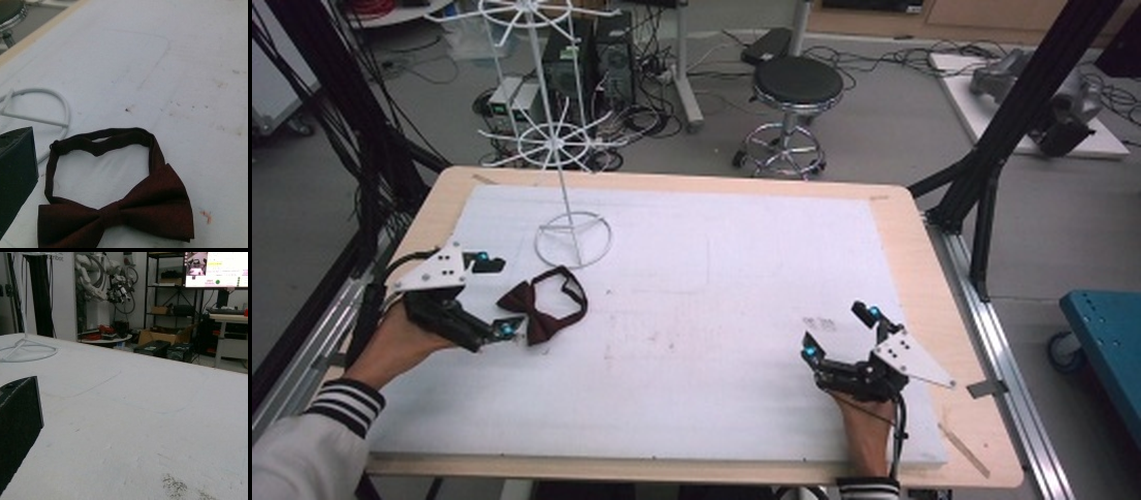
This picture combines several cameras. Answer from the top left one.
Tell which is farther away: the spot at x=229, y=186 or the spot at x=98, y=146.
The spot at x=98, y=146
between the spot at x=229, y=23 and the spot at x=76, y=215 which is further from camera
The spot at x=229, y=23
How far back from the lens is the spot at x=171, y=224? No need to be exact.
161 millimetres
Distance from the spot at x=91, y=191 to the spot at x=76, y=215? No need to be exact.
32 millimetres
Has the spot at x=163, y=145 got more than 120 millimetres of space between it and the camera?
Yes
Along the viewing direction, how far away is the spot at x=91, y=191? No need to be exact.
202 millimetres
